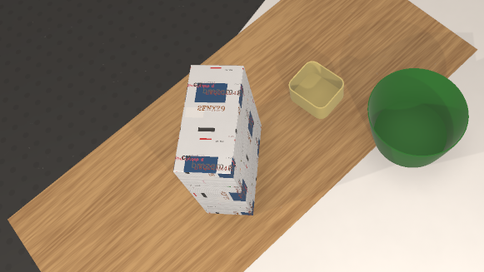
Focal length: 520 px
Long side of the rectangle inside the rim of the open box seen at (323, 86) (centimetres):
6
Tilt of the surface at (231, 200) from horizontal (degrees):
90
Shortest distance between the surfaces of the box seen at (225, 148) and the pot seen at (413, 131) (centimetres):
15
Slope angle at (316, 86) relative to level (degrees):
0
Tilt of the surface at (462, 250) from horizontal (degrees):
0
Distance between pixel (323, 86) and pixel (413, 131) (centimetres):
15
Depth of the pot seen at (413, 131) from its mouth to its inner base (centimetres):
7
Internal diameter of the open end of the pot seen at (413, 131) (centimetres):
12
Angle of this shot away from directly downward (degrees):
25
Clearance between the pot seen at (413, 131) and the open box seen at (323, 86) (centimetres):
5
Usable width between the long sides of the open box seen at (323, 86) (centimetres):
6
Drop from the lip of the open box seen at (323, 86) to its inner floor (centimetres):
3
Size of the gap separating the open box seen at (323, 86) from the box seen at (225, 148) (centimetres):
6
